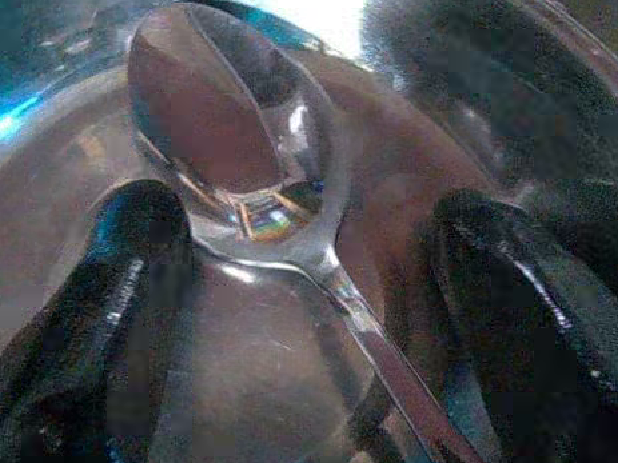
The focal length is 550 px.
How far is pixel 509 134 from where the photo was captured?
117mm

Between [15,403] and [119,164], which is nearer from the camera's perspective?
[15,403]

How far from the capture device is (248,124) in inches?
4.30

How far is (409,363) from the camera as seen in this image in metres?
0.09

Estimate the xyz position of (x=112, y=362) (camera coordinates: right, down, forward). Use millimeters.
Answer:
(-22, 15, 62)

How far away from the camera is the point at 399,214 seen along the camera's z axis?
116 mm

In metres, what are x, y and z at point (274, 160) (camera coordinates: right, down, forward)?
(-0.007, -0.014, 0.108)

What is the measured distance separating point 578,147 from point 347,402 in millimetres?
65

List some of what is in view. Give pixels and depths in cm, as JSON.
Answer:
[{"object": "spoon", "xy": [230, 152], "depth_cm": 10.8}]

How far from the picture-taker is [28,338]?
6.3 centimetres

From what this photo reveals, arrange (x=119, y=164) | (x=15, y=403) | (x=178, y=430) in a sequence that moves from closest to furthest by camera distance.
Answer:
1. (x=15, y=403)
2. (x=178, y=430)
3. (x=119, y=164)

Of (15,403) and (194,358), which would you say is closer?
(15,403)

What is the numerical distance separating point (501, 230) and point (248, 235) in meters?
0.05

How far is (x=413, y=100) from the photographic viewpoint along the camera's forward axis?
12.8cm

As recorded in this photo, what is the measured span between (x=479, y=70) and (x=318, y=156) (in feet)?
0.14

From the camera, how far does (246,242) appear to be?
0.347ft

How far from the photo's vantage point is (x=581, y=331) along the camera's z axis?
0.07m

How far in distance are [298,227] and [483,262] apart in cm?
3.6
